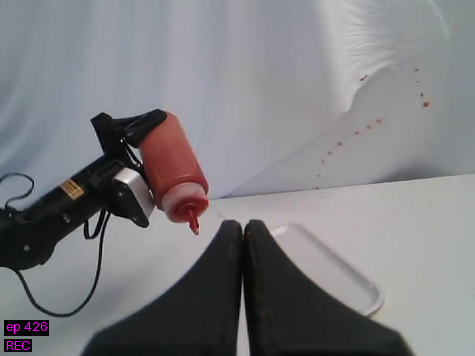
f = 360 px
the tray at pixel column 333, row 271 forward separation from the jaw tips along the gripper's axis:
0.34 m.
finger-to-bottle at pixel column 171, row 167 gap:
0.31 m.
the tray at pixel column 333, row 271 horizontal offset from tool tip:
Right 0.14 m.
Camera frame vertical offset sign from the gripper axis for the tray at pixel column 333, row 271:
Down.
